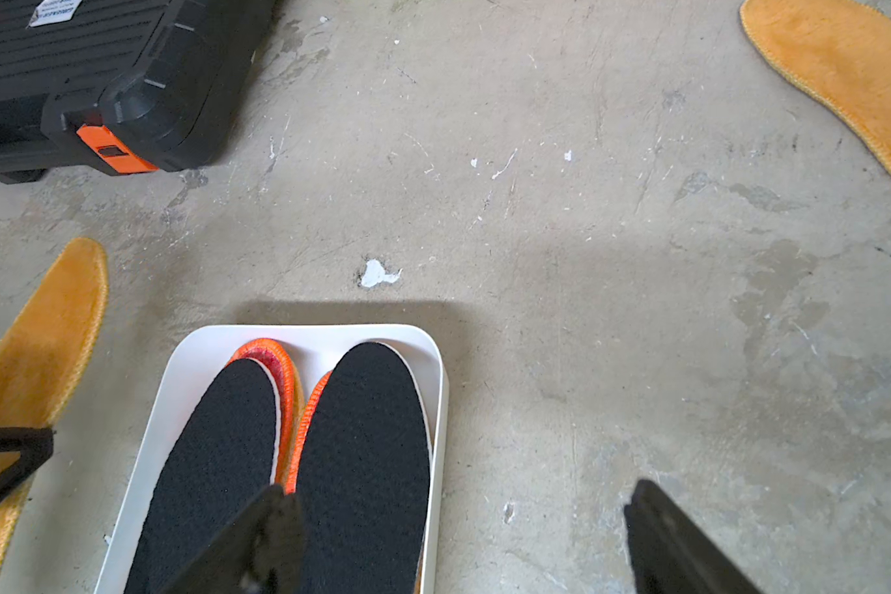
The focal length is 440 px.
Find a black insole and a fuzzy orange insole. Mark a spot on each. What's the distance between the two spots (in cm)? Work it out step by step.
Black insole: at (364, 471), depth ≈ 23.6 cm
Fuzzy orange insole: at (837, 53), depth ≈ 29.6 cm
Difference across the image ≈ 38.9 cm
Depth difference = 29.6 - 23.6 = 6.0 cm
Distance = √(difference across the image² + depth difference²) = √(38.9² + 6.0²) = 39.4 cm
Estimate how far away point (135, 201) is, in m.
0.418
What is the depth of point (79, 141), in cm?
36.4
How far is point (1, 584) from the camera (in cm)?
29.5
